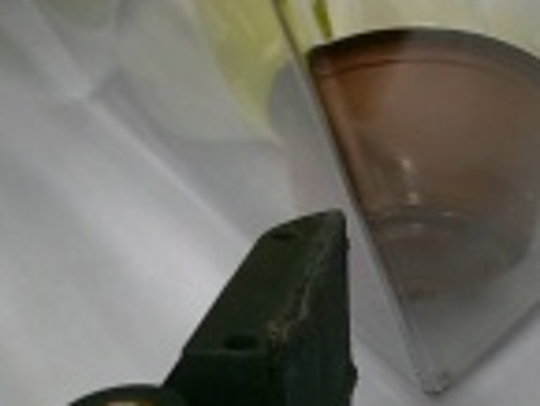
greater camera distance (the point at (135, 281), the point at (467, 273)) - the point at (135, 281)
the point at (80, 284) farther than the point at (523, 277) by - 47 mm
depth at the point at (482, 150) - 123 mm
straight-line distance the point at (523, 277) to the point at (135, 281) - 86 mm
the point at (80, 284) → the point at (292, 325) length - 121 mm
distance from camera to the point at (292, 325) - 77 mm
the point at (292, 348) distance from viewpoint - 76 mm
